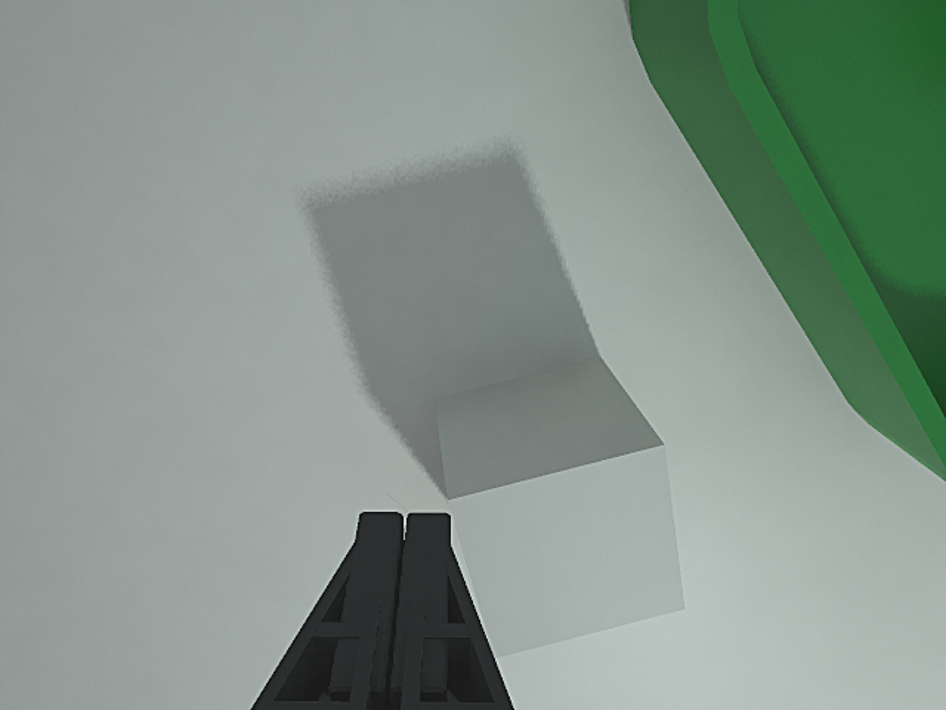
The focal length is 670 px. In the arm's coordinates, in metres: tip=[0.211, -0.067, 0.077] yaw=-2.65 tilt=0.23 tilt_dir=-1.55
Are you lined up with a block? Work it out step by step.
Block: at (559, 506)
Where the gripper would land: (400, 351)
Gap right in the picture ~ 0.041 m
Gap up in the picture ~ -0.022 m
Picture right, in the arm's axes = (cos(yaw), sin(yaw)) = (cos(-2.65), sin(-2.65)) = (-0.882, -0.472)
Picture up, in the arm's axes = (-sin(yaw), cos(yaw)) = (0.472, -0.882)
Move = gap right * picture right + gap up * picture up = 0.041 * (-0.882, -0.472) + (-0.022) * (0.472, -0.882) = (-0.047, 0.000) m
Goal = tip + move = (0.211, -0.067) + (-0.047, 0.000) = (0.164, -0.067) m
Distance to move = sqrt((-0.047)**2 + 0.000**2) = 0.047 m
Lined up (within 0.02 m)? 0.047 >= 0.02, so no
